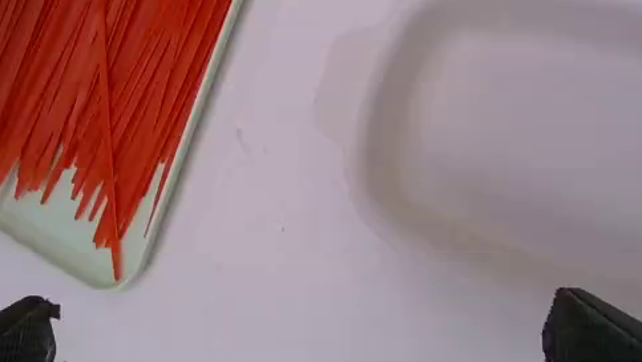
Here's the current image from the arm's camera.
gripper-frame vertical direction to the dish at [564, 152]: down
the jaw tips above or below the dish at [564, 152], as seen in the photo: below
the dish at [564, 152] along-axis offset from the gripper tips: 16 cm
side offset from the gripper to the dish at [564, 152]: right: 13 cm
